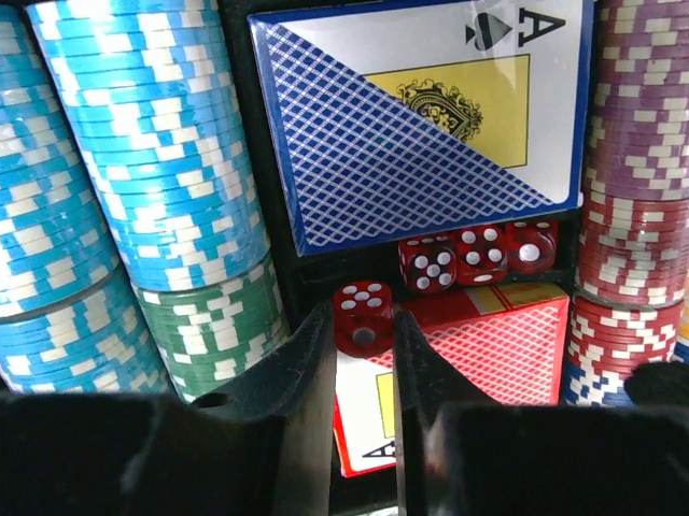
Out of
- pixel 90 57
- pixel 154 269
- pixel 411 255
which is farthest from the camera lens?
pixel 411 255

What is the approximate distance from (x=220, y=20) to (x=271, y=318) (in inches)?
3.18

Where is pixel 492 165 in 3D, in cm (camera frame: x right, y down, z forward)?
(4.4, -2.8, 13.4)

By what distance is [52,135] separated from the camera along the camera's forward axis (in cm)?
11.9

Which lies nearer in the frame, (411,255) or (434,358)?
(434,358)

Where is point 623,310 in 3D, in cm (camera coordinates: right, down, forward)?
(9.7, 1.8, 15.2)

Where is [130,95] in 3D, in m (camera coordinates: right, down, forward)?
(-0.045, -0.035, 0.104)

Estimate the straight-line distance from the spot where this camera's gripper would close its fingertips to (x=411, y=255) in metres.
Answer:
0.02

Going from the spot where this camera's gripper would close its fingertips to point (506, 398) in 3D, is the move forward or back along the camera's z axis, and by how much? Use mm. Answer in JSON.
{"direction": "forward", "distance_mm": 27}

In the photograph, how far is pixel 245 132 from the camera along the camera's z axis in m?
0.13

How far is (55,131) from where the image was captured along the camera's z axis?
120 mm

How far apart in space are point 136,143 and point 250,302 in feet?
0.17

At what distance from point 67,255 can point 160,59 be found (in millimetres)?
56

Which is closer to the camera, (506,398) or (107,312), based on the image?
(107,312)

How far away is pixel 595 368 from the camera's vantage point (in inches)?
6.59

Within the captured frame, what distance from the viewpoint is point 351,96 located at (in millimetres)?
122

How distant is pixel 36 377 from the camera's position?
0.13m

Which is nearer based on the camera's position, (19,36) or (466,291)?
(19,36)

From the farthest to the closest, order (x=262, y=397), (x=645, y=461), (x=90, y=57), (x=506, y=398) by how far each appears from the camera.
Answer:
(x=506, y=398) → (x=90, y=57) → (x=262, y=397) → (x=645, y=461)

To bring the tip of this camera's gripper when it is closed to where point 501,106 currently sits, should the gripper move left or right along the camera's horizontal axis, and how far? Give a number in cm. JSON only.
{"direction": "right", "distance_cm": 3.6}

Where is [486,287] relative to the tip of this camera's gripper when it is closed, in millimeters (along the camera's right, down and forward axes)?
(44, -7, 20)

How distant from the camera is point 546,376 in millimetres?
174

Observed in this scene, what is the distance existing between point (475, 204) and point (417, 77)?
0.136ft

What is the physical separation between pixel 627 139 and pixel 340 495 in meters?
0.12

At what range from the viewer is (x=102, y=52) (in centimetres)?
10.0

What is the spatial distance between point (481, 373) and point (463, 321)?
0.03m

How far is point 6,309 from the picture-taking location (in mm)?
122
